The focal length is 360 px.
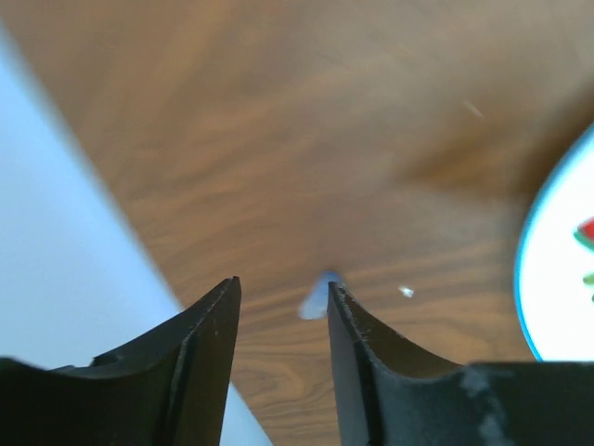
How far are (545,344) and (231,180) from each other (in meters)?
0.20

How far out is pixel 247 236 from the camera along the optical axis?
266 millimetres

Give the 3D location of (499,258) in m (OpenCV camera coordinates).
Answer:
(0.102, 0.017, 0.186)

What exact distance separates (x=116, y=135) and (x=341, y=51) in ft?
0.66

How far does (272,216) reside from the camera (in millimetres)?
246

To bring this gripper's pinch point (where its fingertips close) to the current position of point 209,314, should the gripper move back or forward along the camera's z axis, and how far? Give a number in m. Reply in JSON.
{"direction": "back", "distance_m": 0.048}

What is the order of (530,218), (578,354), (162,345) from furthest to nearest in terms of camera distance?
1. (578,354)
2. (530,218)
3. (162,345)

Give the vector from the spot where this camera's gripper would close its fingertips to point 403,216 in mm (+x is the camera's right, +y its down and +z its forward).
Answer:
(64, -29, 53)

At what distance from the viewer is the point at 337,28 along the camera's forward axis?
17.6 centimetres

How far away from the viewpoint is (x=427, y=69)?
16.5 cm

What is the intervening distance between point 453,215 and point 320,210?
77mm

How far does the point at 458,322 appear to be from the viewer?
0.21 metres

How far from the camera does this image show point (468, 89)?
6.32 inches

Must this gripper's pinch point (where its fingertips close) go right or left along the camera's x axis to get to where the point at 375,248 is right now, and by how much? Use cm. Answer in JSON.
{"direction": "right", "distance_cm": 5.2}

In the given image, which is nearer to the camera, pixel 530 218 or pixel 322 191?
pixel 530 218

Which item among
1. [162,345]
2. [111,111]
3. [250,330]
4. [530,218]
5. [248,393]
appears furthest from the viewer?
[248,393]

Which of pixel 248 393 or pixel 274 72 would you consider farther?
pixel 248 393

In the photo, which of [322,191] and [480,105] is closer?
[480,105]

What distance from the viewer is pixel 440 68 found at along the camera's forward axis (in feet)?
0.53

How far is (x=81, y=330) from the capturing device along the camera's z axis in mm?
309

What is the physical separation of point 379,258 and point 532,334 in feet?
0.28

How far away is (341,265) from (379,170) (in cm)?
7.0

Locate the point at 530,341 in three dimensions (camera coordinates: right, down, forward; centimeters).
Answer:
(11.2, 5.7, 17.6)

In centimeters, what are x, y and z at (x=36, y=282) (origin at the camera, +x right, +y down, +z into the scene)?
(-22.0, 4.7, 29.6)

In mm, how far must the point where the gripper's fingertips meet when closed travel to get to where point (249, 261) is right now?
133

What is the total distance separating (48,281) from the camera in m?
0.30

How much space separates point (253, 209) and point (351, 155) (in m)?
0.08
